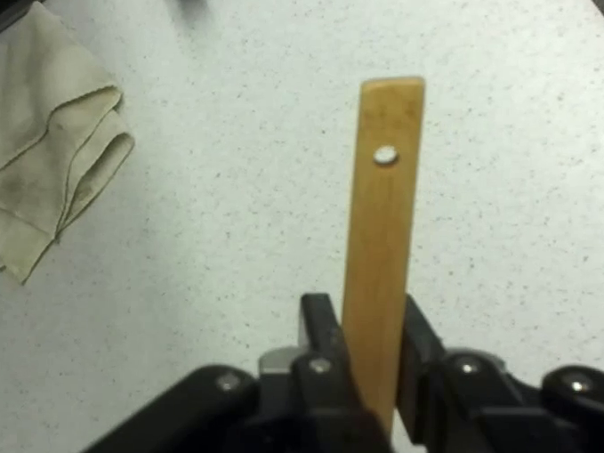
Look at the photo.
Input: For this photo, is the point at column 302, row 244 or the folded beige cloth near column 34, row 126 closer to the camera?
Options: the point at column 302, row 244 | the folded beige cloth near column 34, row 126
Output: the point at column 302, row 244
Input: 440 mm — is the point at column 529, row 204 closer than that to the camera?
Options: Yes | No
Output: Yes
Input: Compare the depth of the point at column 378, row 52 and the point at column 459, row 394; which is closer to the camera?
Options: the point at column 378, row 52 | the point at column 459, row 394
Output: the point at column 459, row 394
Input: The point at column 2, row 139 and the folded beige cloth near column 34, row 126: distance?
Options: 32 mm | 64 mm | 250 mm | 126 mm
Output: 32 mm
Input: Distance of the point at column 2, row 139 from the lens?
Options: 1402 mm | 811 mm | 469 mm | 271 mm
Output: 469 mm
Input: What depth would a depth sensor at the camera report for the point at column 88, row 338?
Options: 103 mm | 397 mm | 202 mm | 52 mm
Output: 397 mm
